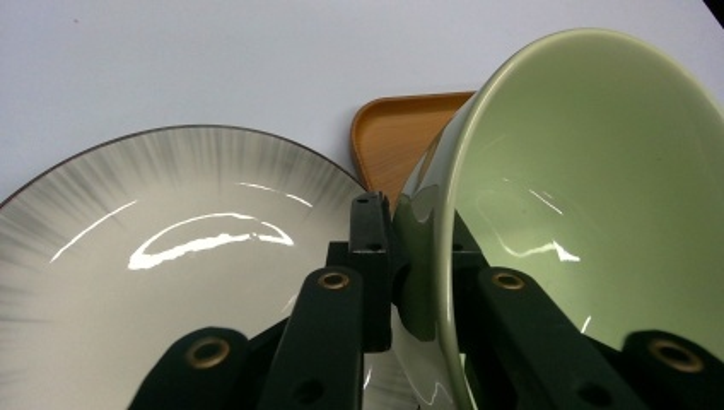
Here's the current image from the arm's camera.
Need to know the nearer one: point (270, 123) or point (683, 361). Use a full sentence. Looking at point (270, 123) and point (683, 361), what sits nearer the lens is point (683, 361).
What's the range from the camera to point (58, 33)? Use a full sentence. In this image, the depth of point (58, 33) is roughly 19.8 cm.
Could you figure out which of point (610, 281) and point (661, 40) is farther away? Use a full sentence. Of point (610, 281) and point (661, 40), the more distant from the viewpoint is point (661, 40).
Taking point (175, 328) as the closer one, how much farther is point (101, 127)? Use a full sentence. Seen from the camera, point (101, 127) lies further off than point (175, 328) by about 2.6 cm.
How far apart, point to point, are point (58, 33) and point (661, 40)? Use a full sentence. Measured point to point, point (58, 33) and point (661, 40) are 58.9 cm apart.
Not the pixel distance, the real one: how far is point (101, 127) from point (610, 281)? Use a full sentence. The real-world distance between point (101, 127) and point (610, 281) is approximately 25.5 cm.
